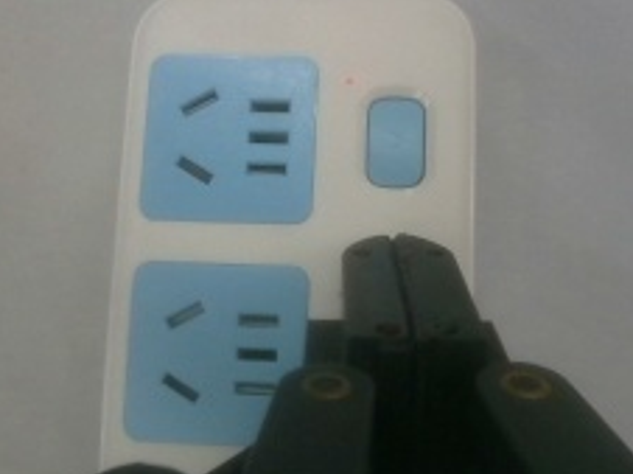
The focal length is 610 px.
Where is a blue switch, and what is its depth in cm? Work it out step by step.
Position in the image: (393, 110)
Opposite edges: (396, 99), (396, 186)
Size in pixels = 186 - 99 = 87 px
Actual size ≈ 1.7 cm
Distance from the camera = focal length · actual size / size in pixels = 610 · 1.7 / 87 = 11.9 cm
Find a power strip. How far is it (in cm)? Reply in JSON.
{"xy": [301, 136], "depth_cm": 12.0}
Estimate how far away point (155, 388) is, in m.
0.115
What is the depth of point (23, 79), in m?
0.155
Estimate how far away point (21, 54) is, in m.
0.156
